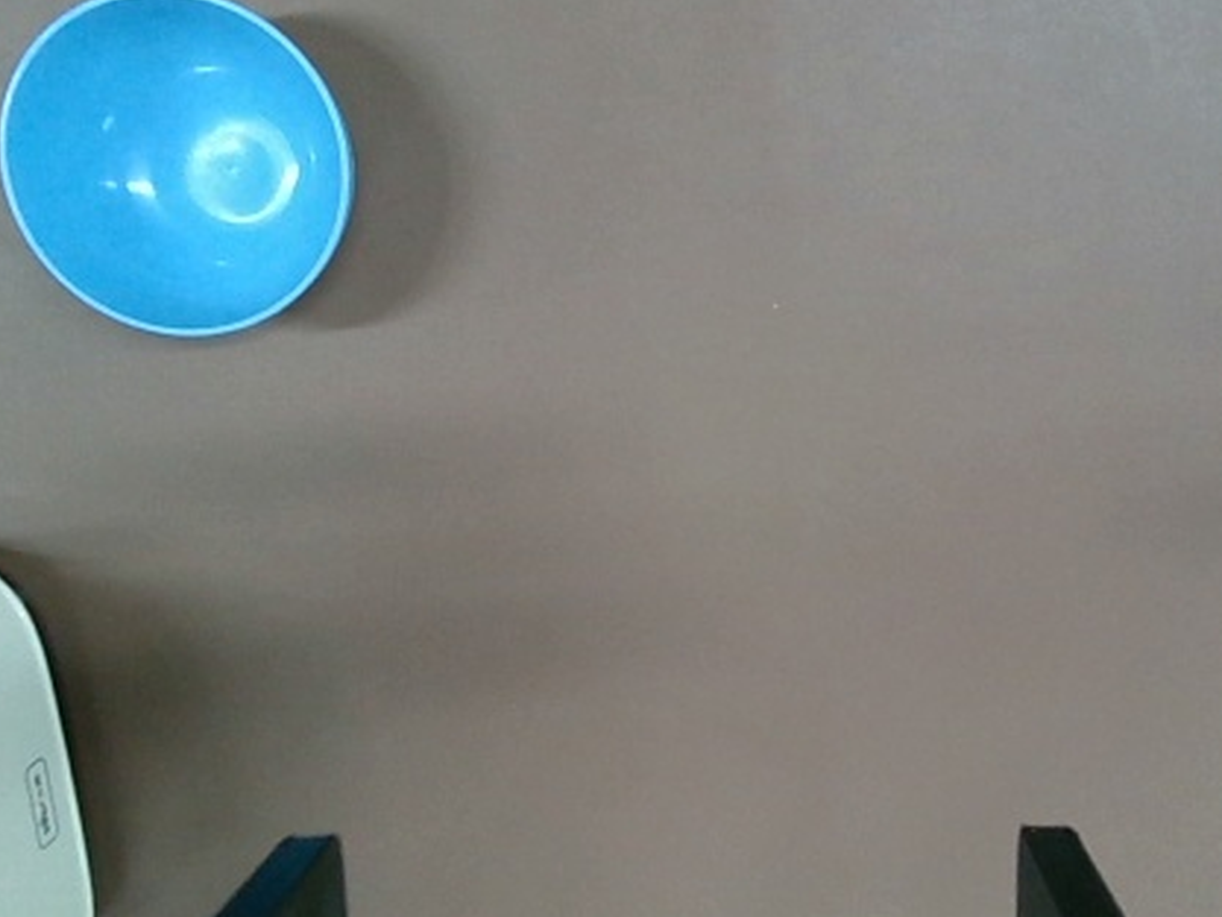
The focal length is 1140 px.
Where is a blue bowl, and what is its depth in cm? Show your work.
Location: (174, 139)
Opposite edges: (57, 277), (292, 43)
Size in pixels = sqrt((292 - 57)^2 + (277 - 43)^2) = 332 px
True size ≈ 13.3 cm
Distance = focal length * true size / size in pixels = 1140 * 13.3 / 332 = 45.7 cm
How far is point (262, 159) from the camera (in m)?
0.483
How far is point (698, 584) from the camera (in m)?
0.543
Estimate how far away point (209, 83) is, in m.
0.472
